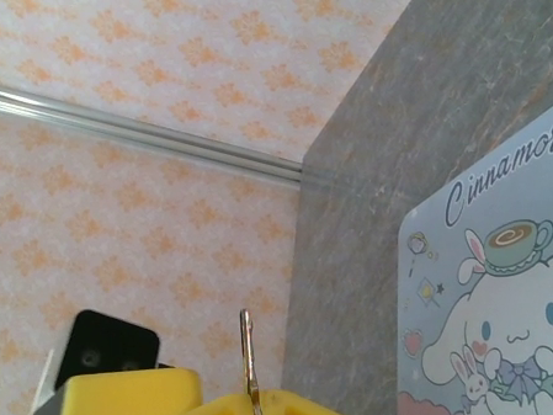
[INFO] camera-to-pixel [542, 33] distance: 332 mm
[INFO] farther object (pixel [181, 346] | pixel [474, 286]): pixel [181, 346]
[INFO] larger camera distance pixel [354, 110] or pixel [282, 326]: pixel [282, 326]
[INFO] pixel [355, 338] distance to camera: 493 mm
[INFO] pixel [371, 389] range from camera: 435 mm
